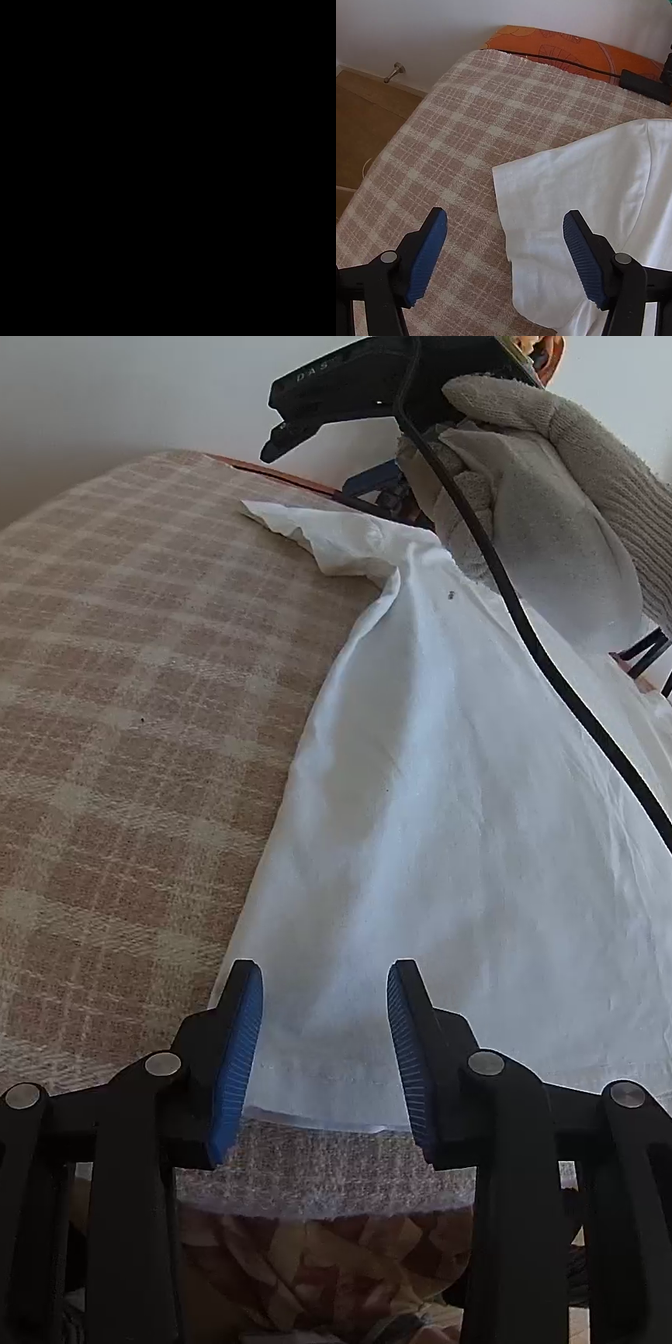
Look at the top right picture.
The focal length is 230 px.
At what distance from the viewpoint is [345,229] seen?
0.629ft

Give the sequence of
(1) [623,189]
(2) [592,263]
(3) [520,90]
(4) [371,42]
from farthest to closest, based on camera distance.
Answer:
(4) [371,42], (3) [520,90], (1) [623,189], (2) [592,263]

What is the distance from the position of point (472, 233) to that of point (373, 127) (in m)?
0.762

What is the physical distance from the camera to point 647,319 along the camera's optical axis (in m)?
0.119

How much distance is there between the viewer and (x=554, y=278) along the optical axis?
147 mm

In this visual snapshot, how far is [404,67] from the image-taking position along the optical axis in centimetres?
62.1

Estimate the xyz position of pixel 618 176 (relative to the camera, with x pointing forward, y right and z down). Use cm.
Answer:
(17.0, 9.4, 0.8)

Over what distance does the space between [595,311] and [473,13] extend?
430 mm

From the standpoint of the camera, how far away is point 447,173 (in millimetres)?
198

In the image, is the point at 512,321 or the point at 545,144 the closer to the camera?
the point at 512,321

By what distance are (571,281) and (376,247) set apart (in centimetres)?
17.0

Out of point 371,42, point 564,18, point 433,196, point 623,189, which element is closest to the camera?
point 623,189

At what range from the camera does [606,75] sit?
21.9cm

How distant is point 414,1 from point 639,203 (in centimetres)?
50.6

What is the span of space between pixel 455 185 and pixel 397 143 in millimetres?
89

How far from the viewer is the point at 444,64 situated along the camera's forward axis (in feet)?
1.622

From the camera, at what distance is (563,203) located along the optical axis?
17.0cm

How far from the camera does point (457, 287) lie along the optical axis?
15.4 centimetres

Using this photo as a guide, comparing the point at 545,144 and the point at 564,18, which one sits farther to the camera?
the point at 564,18

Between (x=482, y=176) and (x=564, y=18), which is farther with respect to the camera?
(x=564, y=18)

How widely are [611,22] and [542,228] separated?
26.0 cm

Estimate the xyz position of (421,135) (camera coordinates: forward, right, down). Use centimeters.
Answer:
(22.3, -8.6, -3.3)

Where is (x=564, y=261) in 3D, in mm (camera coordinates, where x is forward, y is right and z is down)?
(151, 44, 68)
